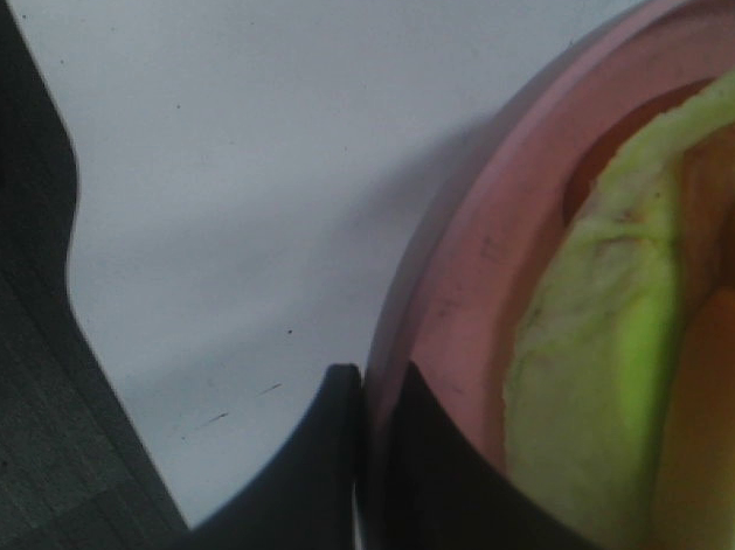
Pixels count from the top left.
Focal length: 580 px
Looking through the camera, pixel (623,117) is about 0.124m away.
The direct distance between pixel (300,248) and pixel (725,221) works out to 0.158m.
Out of pixel (109,432) and pixel (141,349), closest to the camera is pixel (141,349).
Pixel (725,221) appears at a camera distance of 0.117m.
The estimated distance from pixel (109,432) to pixel (141,349) is 0.889m.
